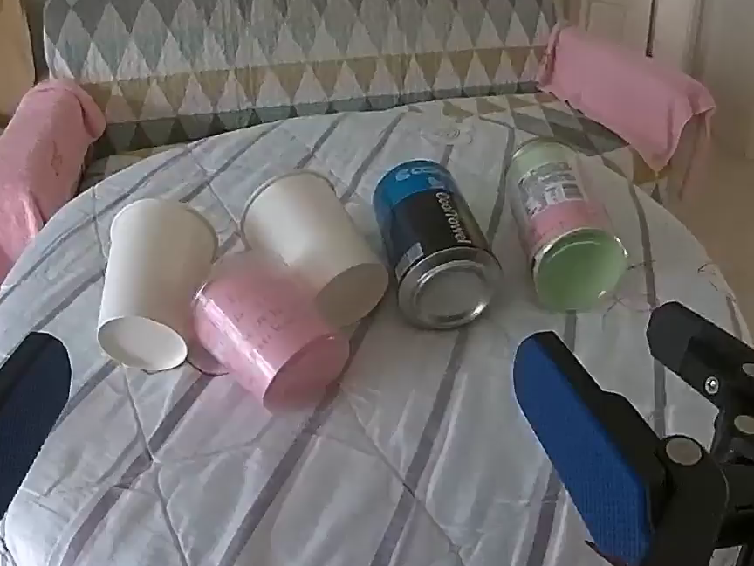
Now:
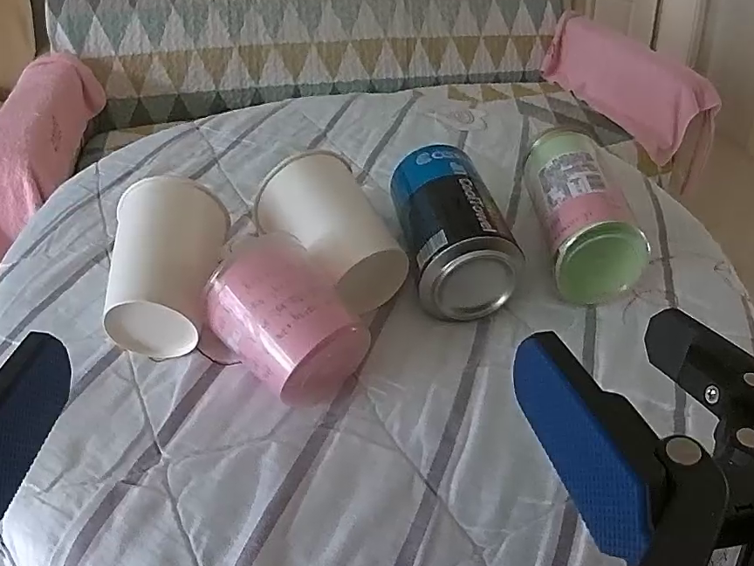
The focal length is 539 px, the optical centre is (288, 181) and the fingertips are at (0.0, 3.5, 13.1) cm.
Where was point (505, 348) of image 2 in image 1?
[485, 355]
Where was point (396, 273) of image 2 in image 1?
[376, 285]
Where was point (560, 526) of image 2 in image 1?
[536, 525]
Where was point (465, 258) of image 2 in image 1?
[441, 269]
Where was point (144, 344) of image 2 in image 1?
[137, 357]
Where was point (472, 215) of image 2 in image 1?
[448, 227]
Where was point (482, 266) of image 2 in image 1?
[458, 276]
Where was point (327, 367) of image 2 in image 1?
[305, 375]
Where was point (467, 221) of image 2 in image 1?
[443, 233]
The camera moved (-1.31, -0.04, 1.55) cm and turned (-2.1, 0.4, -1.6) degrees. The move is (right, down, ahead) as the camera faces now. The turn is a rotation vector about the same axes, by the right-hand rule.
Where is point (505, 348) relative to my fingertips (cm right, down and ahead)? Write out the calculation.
Same point in image 1: (485, 355)
Lens distortion: too large to triangulate
Estimated depth ~ 27.4 cm
Right of the camera ~ 12.2 cm
Down from the camera ~ 9.4 cm
Offset = (right, down, depth) - fingertips = (12.2, 9.4, 27.4) - (0.0, 3.5, 13.1) = (12.2, 5.9, 14.3) cm
Between the fingers? no
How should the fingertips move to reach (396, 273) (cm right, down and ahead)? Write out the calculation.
Same point in image 1: (376, 285)
Lens distortion: small
Corrected for the turn = (376, 285) rotated by (2.1, -0.4, 1.6) degrees = (369, 267)
Shift in x = 369 - 396 = -27 px
Pixels from centre = 369 - 288 = 81 px
Depth = (focal length * move right - pixels from centre * move ahead) / shift = (539 * (-1.31) - 81 * 1.55) / (-27) = (-706.09 - 125.55) / (-27) = -831.64 / (-27) = 30.8 cm
Right of the camera ~ 6.4 cm
Down from the camera ~ 5.4 cm
Offset = (right, down, depth) - fingertips = (6.4, 5.4, 30.8) - (0.0, 3.5, 13.1) = (6.4, 1.9, 17.7) cm
Between the fingers? no
